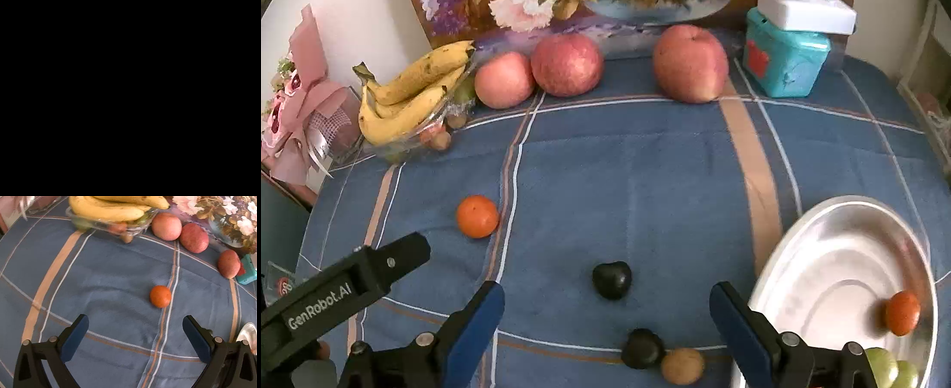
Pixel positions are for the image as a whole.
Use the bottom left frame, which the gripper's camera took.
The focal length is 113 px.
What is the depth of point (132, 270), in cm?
20.7
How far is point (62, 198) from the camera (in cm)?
29.5
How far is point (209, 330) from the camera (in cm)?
16.9
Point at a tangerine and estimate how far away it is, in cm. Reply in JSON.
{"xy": [160, 296], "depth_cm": 17.1}
